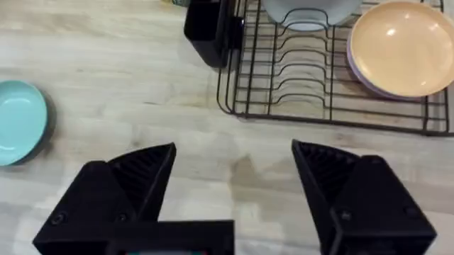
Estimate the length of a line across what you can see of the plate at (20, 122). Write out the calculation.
Physical size ≈ 15.3 cm
Edge pixels: (23, 82), (23, 156)
Size in pixels = 156 - 82 = 74 px
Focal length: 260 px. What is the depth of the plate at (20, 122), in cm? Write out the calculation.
Distance = focal length * physical size / size in pixels = 260 * 15.3 / 74 = 53.8 cm
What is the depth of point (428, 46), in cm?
44.2
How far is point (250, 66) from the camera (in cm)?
51.1
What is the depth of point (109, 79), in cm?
53.7
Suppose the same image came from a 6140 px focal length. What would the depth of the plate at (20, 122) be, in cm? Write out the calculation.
Distance = focal length * physical size / size in pixels = 6140 * 15.3 / 74 = 1269.5 cm
